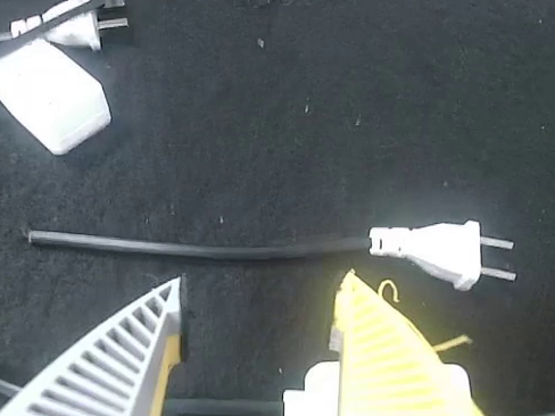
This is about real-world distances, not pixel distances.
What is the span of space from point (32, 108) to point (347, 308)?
0.158 m

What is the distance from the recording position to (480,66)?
0.260 meters

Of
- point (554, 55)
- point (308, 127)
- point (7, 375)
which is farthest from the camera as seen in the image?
point (554, 55)

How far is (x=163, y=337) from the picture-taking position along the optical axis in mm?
108

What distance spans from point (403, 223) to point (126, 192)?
0.112 meters

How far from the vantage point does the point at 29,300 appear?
0.590 ft

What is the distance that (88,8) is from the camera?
242 mm

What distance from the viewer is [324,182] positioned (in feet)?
0.715

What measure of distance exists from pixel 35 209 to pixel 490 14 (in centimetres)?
24.3

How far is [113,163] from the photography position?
213 mm

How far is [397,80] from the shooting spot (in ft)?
0.823

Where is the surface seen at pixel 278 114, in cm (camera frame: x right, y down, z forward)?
(0.0, -4.2, 23.4)

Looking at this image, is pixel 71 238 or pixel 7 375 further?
pixel 71 238

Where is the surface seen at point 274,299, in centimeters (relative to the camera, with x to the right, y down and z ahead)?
(-0.1, 3.4, 19.0)

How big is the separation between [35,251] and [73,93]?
6.5 centimetres

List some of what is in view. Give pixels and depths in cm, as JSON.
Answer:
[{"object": "loose plug", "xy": [440, 252], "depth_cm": 19.6}]

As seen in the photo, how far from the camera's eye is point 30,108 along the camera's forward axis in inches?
7.88

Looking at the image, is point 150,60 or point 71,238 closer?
point 71,238
